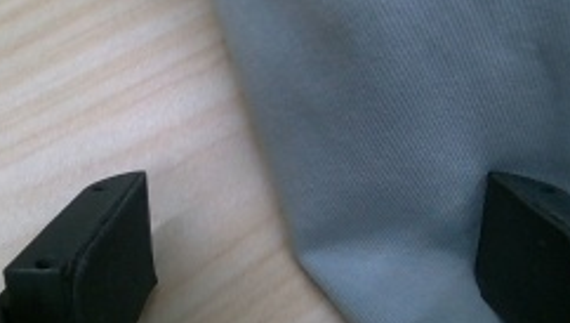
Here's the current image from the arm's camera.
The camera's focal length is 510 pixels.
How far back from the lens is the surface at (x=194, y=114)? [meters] 0.118 meters
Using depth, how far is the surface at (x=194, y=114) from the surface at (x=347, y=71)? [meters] 0.038 meters
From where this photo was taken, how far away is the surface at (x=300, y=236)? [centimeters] 10.7 centimeters
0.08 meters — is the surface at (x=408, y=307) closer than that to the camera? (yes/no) no
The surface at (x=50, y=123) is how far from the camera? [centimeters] 11.5 centimeters
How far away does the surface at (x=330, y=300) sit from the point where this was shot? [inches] 4.1 inches
